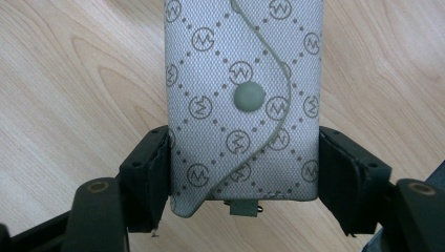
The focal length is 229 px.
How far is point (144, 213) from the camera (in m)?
0.070
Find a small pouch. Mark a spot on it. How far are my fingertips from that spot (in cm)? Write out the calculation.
Where the fingertips would meet: at (240, 139), depth ≈ 11.2 cm
Small pouch: at (243, 99), depth ≈ 7.9 cm
Ahead = object depth − fingertip depth = 7.9 − 11.2 = -3.3 cm
Right of the fingertips ≈ -0.1 cm
Down from the fingertips ≈ -1.6 cm
Distance = √(ahead² + right² + down²) = √((-3.3)² + (-0.1)² + (-1.6)²) = 3.7 cm
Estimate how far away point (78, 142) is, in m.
0.169
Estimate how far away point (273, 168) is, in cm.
8.3
